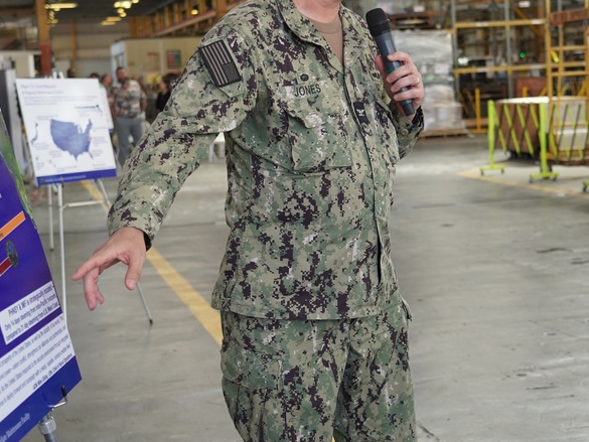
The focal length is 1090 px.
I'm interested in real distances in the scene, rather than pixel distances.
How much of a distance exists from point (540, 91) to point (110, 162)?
2146cm

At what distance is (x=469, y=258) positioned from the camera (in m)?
9.81

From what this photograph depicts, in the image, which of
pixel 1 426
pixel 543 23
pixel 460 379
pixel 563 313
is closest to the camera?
pixel 1 426

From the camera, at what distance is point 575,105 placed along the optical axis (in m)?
17.7

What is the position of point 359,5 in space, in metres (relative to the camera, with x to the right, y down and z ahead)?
(1.72, -5.67, 28.54)

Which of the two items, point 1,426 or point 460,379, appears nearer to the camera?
point 1,426

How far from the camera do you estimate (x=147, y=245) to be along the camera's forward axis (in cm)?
243

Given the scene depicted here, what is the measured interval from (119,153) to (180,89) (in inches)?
757

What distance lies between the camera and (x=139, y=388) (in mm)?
6056

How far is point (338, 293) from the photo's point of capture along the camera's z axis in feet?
8.64

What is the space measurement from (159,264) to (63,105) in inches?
114

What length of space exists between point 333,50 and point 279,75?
0.19 m

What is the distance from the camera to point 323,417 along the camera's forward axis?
268 centimetres

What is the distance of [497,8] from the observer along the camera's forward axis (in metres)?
31.1

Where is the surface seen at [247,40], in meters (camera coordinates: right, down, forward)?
(-0.11, -0.43, 2.61)

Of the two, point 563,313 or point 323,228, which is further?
point 563,313

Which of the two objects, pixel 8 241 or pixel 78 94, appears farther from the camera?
pixel 78 94

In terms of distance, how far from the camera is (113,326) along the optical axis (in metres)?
7.80

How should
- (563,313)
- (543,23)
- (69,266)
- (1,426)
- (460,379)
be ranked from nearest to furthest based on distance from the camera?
1. (1,426)
2. (460,379)
3. (563,313)
4. (69,266)
5. (543,23)

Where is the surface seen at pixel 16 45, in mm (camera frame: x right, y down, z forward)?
(-11264, -7122, 44851)

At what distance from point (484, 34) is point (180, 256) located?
22.8 m

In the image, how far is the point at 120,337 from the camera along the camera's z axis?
741 centimetres

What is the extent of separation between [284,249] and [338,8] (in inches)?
25.4
